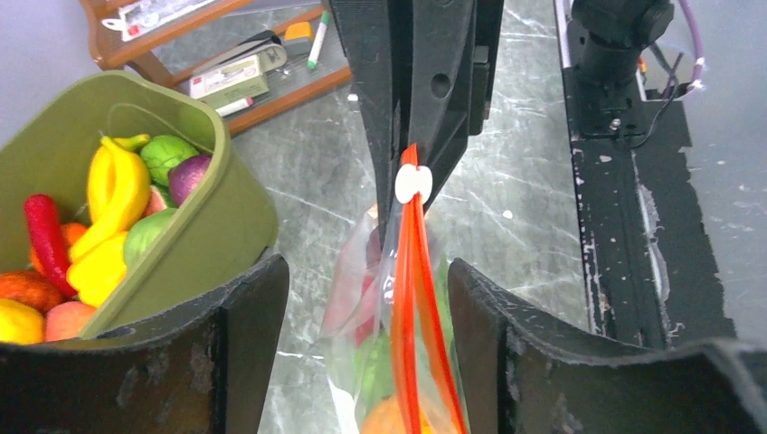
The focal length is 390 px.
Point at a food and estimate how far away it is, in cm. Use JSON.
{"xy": [187, 174], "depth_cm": 44.9}
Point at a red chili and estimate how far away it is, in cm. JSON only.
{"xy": [46, 237], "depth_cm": 42.9}
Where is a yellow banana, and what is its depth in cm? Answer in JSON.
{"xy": [120, 214], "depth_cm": 45.2}
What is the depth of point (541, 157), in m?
0.46
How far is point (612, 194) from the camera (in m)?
0.42
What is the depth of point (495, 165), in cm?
47.1
